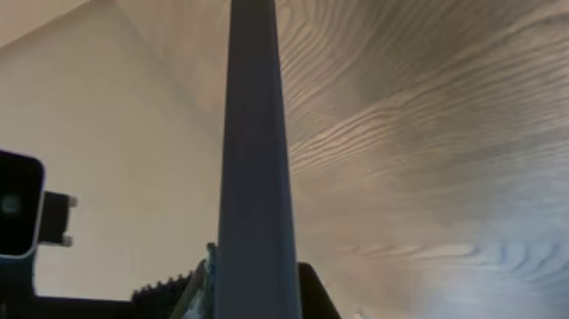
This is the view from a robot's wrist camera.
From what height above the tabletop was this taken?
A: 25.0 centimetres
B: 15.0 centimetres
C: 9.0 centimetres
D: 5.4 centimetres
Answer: A
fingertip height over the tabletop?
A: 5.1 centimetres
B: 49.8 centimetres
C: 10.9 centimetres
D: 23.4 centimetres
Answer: D
